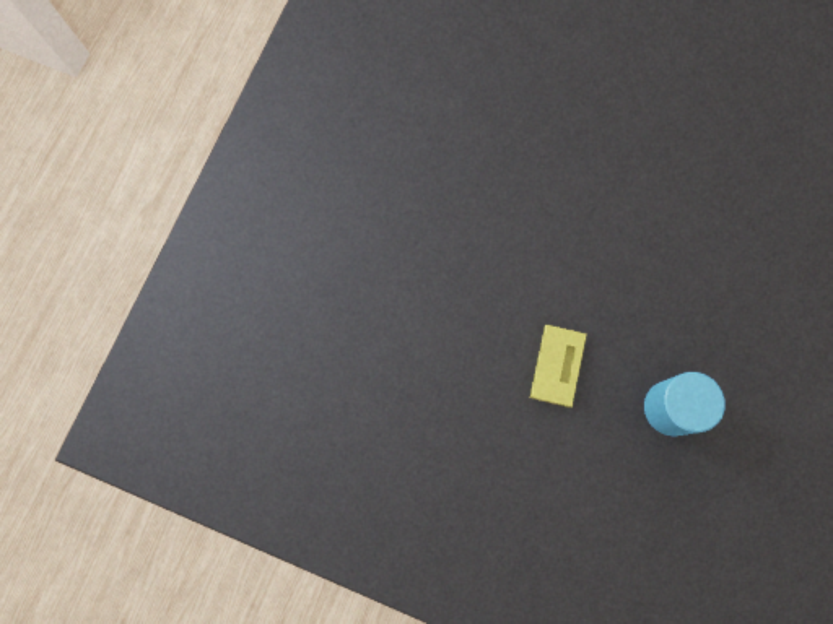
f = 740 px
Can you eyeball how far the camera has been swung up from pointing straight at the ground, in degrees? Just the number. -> 13
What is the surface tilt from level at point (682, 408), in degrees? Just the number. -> 0
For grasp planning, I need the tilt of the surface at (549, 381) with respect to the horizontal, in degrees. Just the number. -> 0
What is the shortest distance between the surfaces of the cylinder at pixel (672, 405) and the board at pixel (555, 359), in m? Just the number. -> 0.06
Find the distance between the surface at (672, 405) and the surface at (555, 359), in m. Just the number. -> 0.10
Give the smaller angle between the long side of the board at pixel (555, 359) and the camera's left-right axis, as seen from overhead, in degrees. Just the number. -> 76
